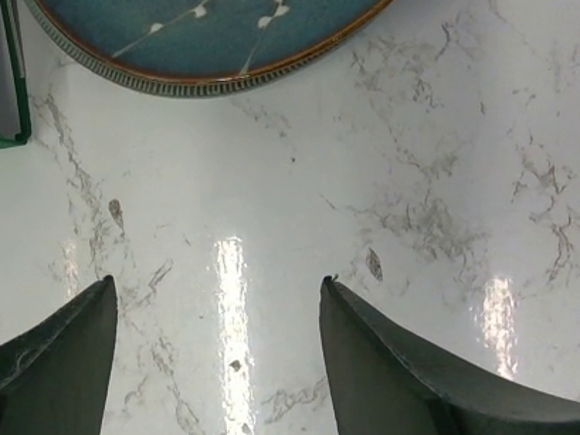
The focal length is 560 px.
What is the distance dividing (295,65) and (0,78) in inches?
6.60

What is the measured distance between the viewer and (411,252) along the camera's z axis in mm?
236

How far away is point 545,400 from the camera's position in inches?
3.02

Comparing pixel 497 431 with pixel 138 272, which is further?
pixel 138 272

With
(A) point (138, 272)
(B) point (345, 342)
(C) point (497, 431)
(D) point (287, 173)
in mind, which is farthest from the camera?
(A) point (138, 272)

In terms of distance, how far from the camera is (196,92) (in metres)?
0.227

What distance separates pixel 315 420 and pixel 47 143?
7.60 inches

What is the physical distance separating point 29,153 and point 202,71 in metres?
0.128

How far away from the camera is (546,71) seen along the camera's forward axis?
22.0 centimetres

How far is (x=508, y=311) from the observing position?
0.749 feet

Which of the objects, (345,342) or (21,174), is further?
(21,174)

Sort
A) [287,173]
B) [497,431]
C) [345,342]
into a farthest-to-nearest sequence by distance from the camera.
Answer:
[287,173], [345,342], [497,431]

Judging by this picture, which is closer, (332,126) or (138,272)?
(332,126)

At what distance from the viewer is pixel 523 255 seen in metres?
0.226

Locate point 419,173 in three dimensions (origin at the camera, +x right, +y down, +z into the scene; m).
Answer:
(0.052, -0.018, 0.234)

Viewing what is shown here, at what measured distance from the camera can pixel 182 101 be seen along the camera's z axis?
0.849 feet

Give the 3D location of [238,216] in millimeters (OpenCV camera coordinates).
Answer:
(-24, -1, 255)

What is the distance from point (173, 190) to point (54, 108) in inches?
3.23

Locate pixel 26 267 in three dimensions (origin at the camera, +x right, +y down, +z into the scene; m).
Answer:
(-0.145, 0.027, 0.289)

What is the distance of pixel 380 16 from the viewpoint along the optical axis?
0.234 m

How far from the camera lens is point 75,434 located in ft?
0.340

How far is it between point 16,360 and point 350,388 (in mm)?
65
